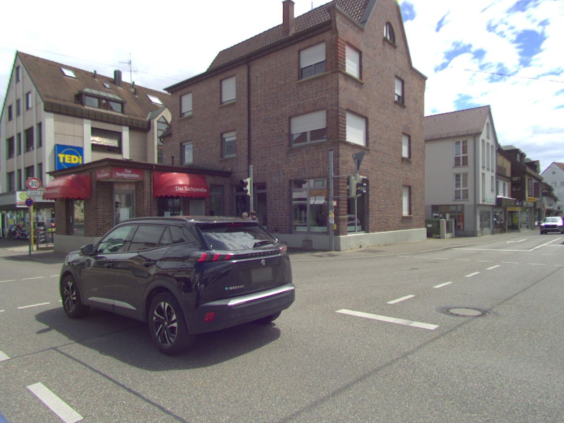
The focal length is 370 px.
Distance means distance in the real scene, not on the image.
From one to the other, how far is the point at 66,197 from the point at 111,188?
1877 millimetres

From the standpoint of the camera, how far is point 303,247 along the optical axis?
3.85 meters

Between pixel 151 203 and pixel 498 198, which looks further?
pixel 498 198

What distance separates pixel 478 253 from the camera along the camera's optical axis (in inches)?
615

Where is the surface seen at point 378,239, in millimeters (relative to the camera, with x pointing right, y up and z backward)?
(4737, -1347, -18397)

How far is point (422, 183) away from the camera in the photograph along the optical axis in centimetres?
2350

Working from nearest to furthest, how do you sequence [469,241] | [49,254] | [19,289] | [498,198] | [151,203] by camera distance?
[19,289] < [151,203] < [49,254] < [469,241] < [498,198]

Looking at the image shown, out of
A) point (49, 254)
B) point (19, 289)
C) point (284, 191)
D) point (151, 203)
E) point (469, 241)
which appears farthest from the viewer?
point (469, 241)

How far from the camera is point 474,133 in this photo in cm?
2957

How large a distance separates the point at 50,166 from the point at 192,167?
12933 mm

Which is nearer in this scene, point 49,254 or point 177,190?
point 177,190

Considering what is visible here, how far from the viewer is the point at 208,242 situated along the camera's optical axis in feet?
12.4

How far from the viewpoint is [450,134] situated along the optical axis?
3086cm

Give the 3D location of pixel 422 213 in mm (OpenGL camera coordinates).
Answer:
(8762, -117, -23458)

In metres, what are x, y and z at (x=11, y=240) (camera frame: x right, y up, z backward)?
(-23.85, -2.52, -31.55)

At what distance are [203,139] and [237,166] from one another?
348 cm

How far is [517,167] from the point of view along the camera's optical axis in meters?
41.9

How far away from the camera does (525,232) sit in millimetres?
41355

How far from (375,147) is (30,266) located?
51.9 feet

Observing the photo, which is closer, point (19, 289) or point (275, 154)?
point (19, 289)

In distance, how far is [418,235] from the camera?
22.8m

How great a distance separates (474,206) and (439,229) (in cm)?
350

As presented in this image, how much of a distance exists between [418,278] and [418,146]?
629 inches
